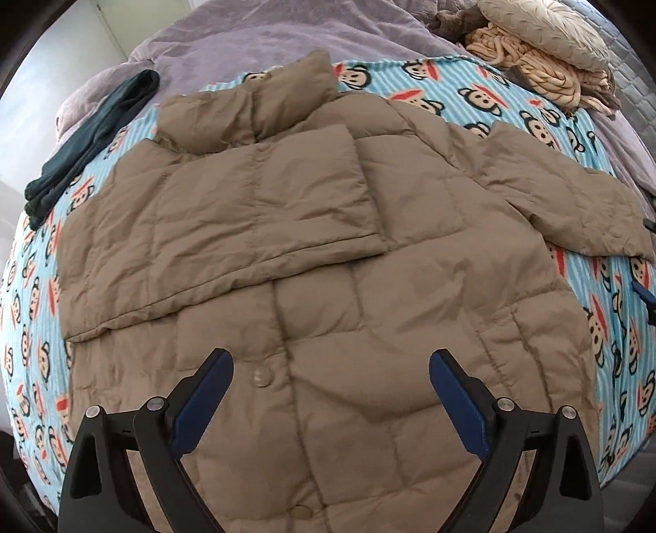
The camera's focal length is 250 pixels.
[request] The point at 318,160 is how far from the camera? Roughly is fine. Tell me briefly.
[reply] The camera is separated from the point at 318,160 by 20 centimeters.
[request] Please determine whether the point at 416,198 is closer to the camera than the point at 324,372. (yes/no)
[reply] no
[request] Check if the point at 266,413 is closer to camera than the point at 116,262. (yes/no)
[reply] yes
[request] Give me the range from the camera to the point at 425,82. Roughly is fine. Tell me briefly.
[reply] The point at 425,82 lies at roughly 29 centimeters from the camera.
[request] Estimate depth: the point at 472,113. Roughly is fine. Tell me briefly.
[reply] The z-distance from the camera to the point at 472,113 is 26 centimeters.
